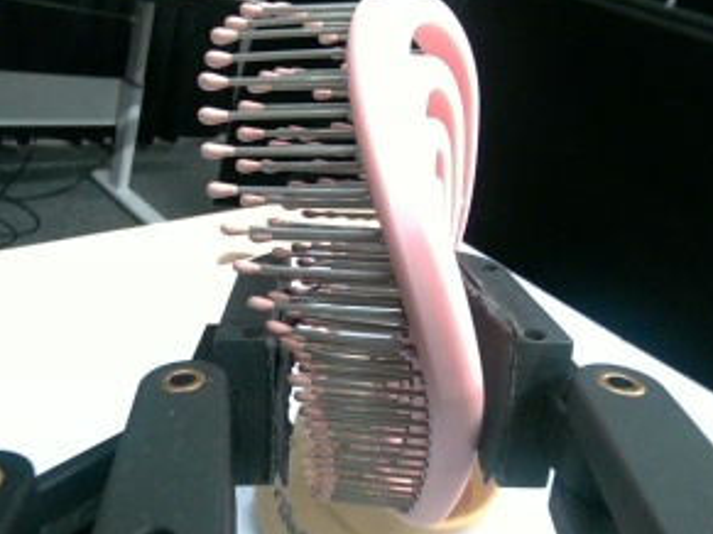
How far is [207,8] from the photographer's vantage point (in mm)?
1088

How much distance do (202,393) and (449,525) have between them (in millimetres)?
136

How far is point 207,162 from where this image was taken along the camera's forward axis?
2166mm

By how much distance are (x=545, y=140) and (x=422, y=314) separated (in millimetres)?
1347

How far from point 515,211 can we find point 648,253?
1.018 ft

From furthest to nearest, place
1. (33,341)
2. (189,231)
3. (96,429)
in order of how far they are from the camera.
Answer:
(189,231)
(33,341)
(96,429)

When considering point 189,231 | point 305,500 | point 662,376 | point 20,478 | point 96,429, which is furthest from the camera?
point 662,376

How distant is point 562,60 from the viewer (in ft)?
4.065

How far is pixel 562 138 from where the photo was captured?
1284 millimetres

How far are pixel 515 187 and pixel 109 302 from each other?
1.210 meters

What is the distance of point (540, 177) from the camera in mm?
1332

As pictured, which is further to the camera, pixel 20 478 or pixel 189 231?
pixel 189 231

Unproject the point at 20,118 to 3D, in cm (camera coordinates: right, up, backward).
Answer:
(-93.4, 41.2, -140.7)

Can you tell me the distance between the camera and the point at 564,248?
52.66 inches

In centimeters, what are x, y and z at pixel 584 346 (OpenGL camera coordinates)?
(19.9, -7.0, -47.9)

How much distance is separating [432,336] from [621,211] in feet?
4.348

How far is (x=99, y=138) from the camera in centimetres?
191.4

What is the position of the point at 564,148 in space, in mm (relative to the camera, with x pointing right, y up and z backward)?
(489, 281, -1284)

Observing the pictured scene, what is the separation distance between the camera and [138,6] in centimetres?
146.3

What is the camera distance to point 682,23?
107.2 centimetres

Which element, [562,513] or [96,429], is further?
[96,429]

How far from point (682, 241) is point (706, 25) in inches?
17.07

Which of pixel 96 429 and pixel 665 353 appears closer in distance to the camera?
pixel 96 429
